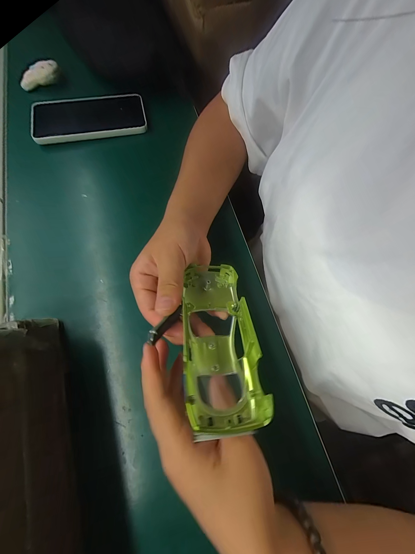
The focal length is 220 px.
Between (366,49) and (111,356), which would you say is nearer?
(366,49)

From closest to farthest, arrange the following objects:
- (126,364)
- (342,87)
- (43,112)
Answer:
(342,87) → (126,364) → (43,112)

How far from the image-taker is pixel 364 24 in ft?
0.50

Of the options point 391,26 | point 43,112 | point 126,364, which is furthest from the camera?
point 43,112

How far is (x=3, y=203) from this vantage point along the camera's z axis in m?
0.31

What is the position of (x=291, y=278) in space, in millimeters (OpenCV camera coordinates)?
(82, 2, 216)

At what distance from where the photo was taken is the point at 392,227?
0.14 meters

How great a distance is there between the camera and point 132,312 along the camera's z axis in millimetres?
263

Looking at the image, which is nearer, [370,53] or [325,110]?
[370,53]

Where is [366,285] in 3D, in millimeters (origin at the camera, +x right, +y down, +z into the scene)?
(110, 6, 154)

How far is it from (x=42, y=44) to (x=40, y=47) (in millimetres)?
16

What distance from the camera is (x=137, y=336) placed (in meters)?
0.26

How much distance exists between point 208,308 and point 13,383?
169mm

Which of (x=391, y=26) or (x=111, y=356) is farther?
(x=111, y=356)

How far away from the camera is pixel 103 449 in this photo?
0.912 ft

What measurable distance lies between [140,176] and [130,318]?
312 millimetres

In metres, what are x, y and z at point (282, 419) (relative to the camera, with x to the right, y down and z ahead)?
(0.090, 0.171, 0.266)

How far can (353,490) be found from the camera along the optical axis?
43.3 centimetres

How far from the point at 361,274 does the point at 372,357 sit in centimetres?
5.9

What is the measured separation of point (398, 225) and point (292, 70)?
0.16m

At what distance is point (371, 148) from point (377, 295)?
0.10 meters

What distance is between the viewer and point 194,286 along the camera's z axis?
0.21 meters

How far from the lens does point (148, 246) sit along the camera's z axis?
0.664ft
